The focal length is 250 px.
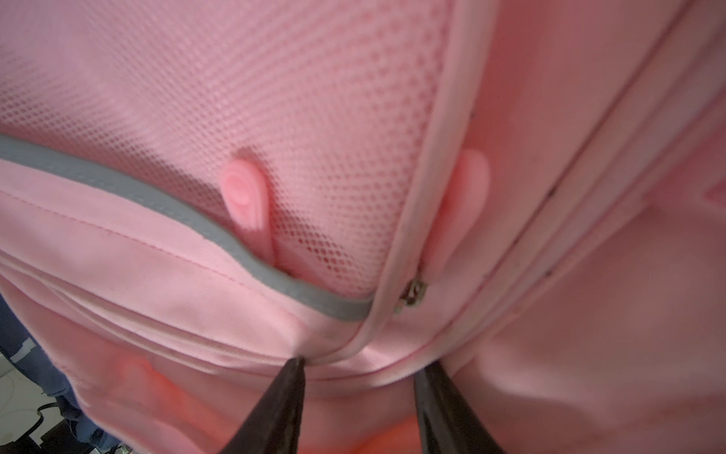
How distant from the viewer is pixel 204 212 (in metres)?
0.072

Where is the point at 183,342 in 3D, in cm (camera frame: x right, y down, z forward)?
(-7.7, 4.7, 11.0)

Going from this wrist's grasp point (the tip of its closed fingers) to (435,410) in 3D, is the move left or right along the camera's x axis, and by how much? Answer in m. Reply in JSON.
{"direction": "right", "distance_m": 0.021}

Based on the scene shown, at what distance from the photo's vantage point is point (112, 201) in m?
0.080

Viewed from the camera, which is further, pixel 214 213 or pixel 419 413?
pixel 419 413

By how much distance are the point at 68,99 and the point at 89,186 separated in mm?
23

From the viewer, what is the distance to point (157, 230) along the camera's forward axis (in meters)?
0.083

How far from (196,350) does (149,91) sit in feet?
0.328

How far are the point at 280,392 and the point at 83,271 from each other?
95mm

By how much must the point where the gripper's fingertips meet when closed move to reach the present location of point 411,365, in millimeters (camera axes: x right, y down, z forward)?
(19, -1, 2)

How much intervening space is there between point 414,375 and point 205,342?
87mm

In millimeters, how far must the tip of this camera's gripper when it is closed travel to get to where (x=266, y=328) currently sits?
41

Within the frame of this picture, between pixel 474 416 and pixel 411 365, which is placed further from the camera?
pixel 411 365

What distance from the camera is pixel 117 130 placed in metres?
0.069

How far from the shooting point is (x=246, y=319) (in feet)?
0.333

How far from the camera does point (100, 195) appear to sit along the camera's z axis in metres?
0.079

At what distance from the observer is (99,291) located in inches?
4.15

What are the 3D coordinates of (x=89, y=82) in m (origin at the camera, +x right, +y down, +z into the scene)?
(-0.069, -0.034, 0.065)

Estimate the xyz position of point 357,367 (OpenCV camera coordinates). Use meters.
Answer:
(-0.001, 0.054, 0.105)

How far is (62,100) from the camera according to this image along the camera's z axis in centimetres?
6.6

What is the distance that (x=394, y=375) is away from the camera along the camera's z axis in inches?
3.95

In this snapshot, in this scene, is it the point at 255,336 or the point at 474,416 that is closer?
the point at 474,416

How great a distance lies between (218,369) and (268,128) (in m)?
0.121
